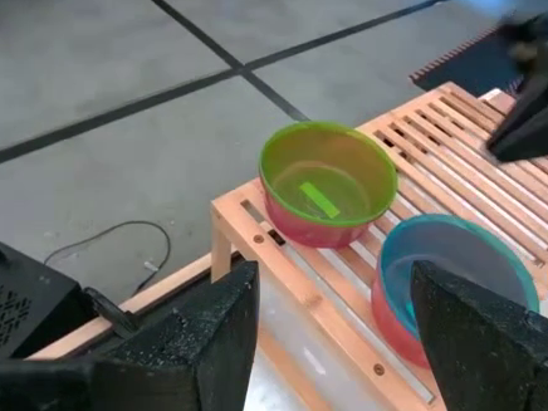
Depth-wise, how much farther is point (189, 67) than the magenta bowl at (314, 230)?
1909 mm.
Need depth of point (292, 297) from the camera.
327 mm.
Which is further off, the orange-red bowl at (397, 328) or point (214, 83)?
Point (214, 83).
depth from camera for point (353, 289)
335 mm.
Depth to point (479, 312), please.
71 mm.
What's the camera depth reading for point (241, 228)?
361 mm.
